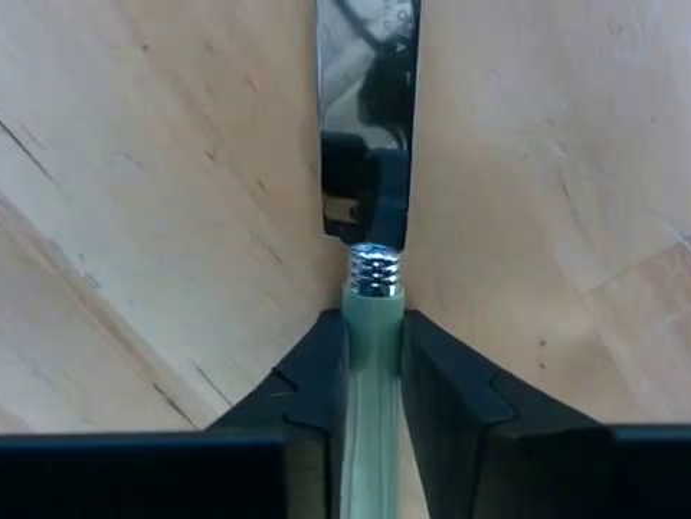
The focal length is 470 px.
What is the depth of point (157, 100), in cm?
8.7
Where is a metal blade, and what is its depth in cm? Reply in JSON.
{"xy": [366, 28], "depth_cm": 8.1}
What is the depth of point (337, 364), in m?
0.079
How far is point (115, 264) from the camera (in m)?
0.099
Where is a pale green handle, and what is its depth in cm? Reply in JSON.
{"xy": [373, 315], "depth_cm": 9.6}
